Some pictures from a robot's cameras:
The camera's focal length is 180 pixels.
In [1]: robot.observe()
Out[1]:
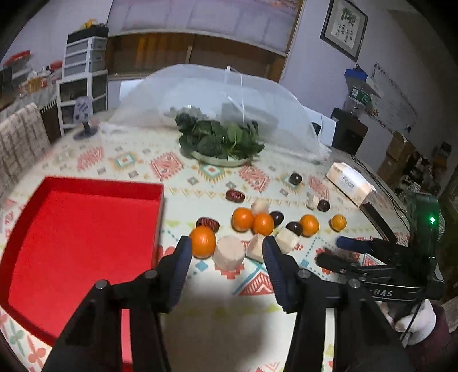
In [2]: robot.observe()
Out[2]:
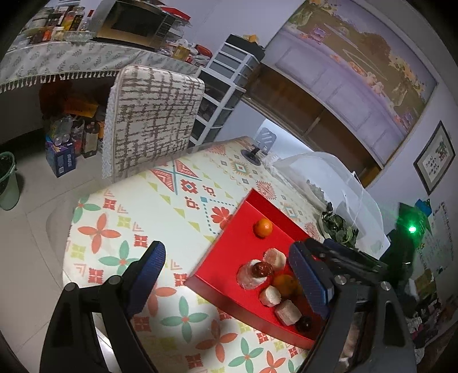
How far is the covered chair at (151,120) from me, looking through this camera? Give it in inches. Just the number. 18.3
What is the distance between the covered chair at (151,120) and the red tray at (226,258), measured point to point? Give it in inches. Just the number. 17.6
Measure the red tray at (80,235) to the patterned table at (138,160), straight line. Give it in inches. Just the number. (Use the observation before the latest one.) 7.7
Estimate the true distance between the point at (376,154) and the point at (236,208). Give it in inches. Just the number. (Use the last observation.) 63.2
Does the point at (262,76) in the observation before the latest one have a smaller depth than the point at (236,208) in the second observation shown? No.
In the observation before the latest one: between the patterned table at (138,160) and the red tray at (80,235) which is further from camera patterned table
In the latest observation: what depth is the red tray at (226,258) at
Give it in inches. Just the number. 9.4
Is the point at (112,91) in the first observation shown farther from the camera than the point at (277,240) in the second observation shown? Yes.
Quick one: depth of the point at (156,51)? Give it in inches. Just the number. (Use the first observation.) 40.4
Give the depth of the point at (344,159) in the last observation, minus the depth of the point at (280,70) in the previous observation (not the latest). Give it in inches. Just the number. 9.3
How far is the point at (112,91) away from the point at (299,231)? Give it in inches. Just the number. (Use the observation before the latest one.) 66.0
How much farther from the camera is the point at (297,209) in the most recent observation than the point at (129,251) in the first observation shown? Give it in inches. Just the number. 12.7
